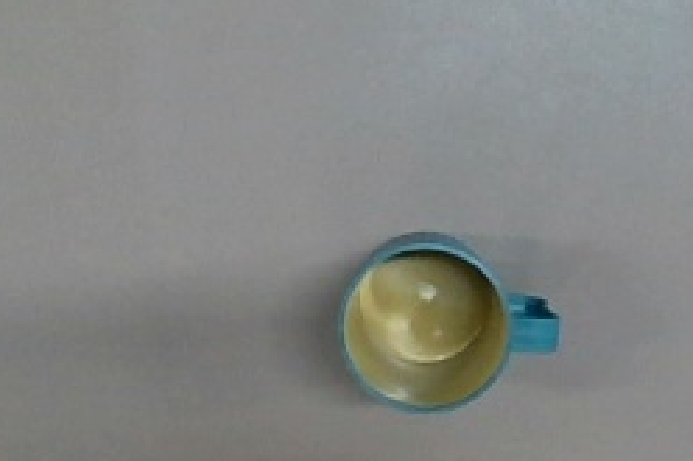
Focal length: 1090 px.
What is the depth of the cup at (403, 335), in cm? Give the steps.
Real size: about 9.2 cm
Edge pixels: (349, 368), (498, 280)
Apparent size = sqrt((498 - 349)^2 + (368 - 280)^2) = 173 px
Depth = focal length * real size / apparent size = 1090 * 9.2 / 173 = 58.0 cm
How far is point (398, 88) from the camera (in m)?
0.57
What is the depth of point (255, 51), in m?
0.57
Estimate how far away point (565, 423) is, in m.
0.61
